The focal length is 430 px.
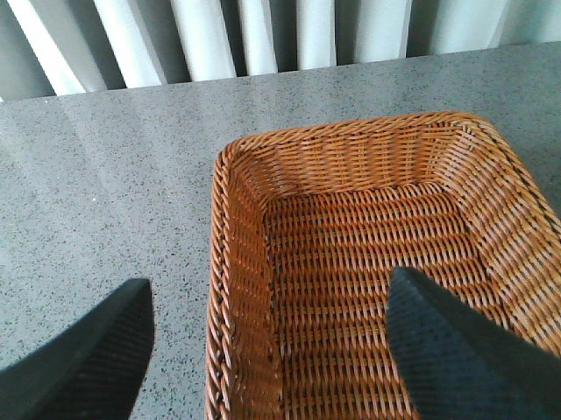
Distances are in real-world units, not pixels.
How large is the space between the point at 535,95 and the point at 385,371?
387mm

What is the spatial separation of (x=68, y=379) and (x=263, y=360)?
24.0cm

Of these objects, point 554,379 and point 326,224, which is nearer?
point 554,379

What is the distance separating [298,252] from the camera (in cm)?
36.7

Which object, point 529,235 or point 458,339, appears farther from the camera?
point 529,235

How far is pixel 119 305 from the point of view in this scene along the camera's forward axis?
0.298 feet

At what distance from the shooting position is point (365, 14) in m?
0.544

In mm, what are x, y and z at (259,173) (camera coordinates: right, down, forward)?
(-20, -16, 396)

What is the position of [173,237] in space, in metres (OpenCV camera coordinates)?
(-0.100, 0.044, 0.402)

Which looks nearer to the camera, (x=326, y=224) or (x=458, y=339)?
(x=458, y=339)

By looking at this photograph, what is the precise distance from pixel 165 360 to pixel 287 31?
1.399ft

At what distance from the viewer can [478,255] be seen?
1.143ft

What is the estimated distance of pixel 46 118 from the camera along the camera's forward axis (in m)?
0.551

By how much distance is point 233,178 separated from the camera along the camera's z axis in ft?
1.215

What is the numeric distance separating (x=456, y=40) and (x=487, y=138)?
26.7cm

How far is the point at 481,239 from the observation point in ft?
1.147

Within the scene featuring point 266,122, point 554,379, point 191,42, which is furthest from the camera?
point 191,42

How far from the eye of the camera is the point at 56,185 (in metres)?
0.465

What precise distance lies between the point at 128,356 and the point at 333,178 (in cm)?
32.8

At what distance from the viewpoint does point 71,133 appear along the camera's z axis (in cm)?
52.6

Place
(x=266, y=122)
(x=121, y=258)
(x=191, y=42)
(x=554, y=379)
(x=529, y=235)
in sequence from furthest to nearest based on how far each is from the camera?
(x=191, y=42) → (x=266, y=122) → (x=121, y=258) → (x=529, y=235) → (x=554, y=379)

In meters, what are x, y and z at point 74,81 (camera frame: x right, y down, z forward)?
(-0.268, -0.142, 0.564)

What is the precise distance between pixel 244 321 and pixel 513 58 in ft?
1.634
